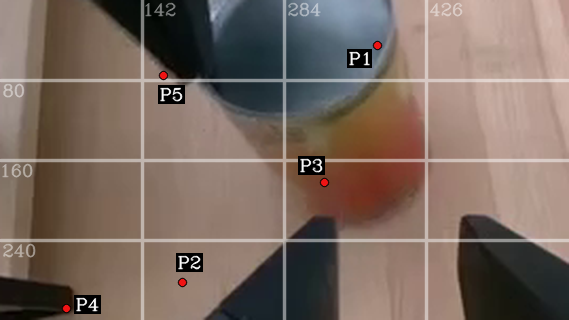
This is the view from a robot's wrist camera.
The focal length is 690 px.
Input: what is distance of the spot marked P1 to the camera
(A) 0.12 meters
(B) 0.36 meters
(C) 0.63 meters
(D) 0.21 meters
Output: (D) 0.21 meters
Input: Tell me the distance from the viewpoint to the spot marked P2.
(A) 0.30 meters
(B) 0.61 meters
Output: (A) 0.30 meters
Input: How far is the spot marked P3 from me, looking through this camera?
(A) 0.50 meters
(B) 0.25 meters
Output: (B) 0.25 meters
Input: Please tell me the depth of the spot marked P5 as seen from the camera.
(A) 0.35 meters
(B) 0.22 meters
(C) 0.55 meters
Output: (A) 0.35 meters
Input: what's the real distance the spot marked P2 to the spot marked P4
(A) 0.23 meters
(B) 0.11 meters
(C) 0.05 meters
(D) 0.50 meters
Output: (C) 0.05 meters
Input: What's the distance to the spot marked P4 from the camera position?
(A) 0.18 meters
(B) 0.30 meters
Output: (B) 0.30 meters
